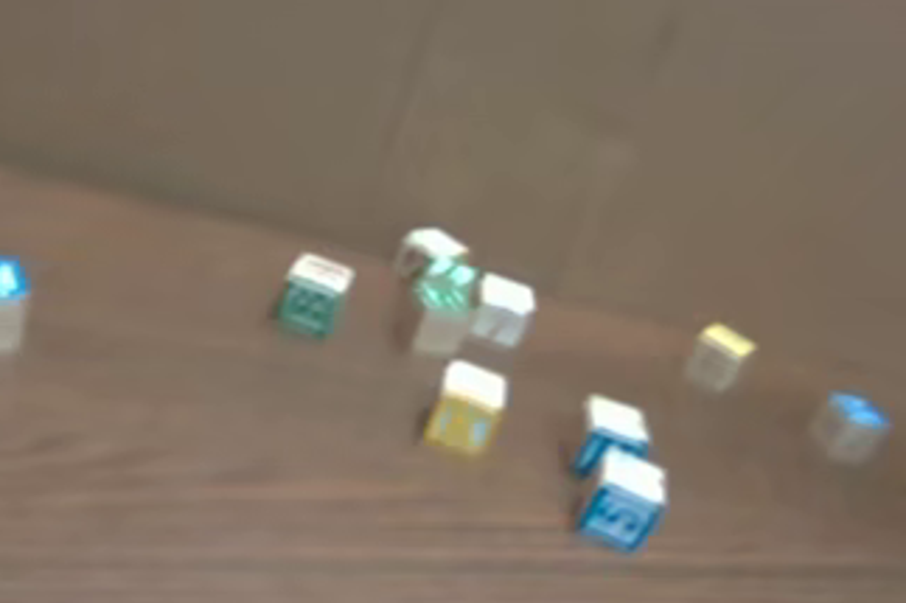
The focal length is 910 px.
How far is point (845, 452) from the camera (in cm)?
58.2
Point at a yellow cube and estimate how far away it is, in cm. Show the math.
Position in the image: (475, 388)
Endpoints: (454, 447), (481, 367)
Size in pixels = √((481 - 454)² + (447 - 367)²) = 84 px
Actual size ≈ 4.1 cm
Distance from the camera = focal length × actual size / size in pixels = 910 × 4.1 / 84 = 44.4 cm
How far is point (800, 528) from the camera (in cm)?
48.9
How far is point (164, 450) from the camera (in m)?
0.377
